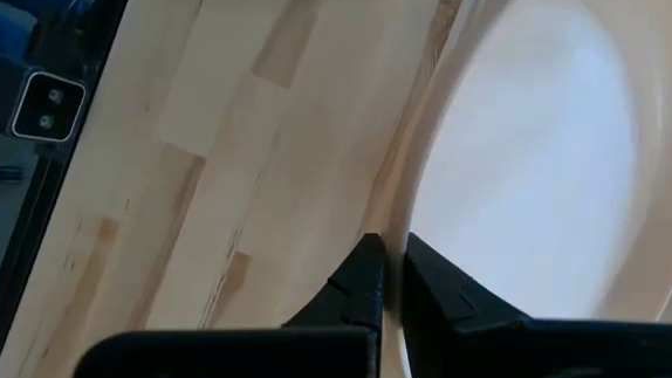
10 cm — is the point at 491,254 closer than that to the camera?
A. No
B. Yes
A
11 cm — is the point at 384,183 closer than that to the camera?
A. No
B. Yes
A
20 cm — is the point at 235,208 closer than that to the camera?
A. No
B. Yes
A
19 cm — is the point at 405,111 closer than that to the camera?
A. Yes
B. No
B
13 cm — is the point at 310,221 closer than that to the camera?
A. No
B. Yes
A
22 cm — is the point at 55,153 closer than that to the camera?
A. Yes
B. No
B
